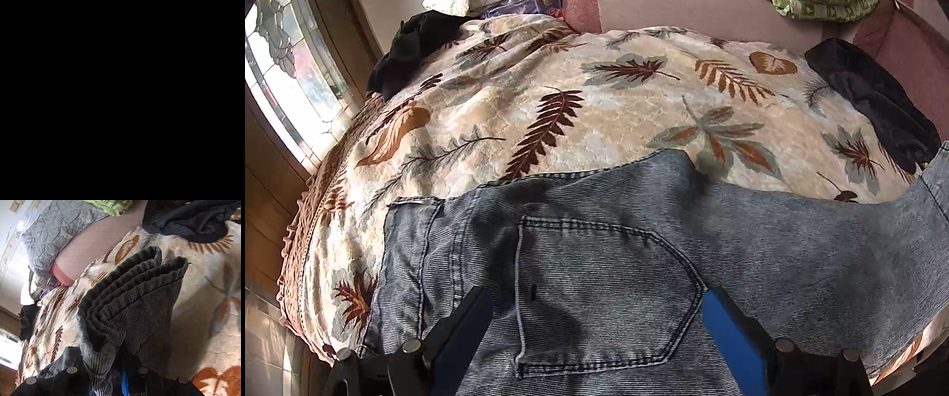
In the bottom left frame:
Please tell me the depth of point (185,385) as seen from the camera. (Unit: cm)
Looks like 6.1 cm.
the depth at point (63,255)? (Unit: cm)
Its depth is about 70.7 cm.
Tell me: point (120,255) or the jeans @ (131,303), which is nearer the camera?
It looks like the jeans @ (131,303) is nearer.
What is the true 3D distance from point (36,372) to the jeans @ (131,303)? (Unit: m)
Roughly 0.597 m in a straight line.
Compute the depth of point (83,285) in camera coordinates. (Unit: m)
The depth is 0.619 m.
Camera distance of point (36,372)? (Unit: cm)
44.8 cm or so.
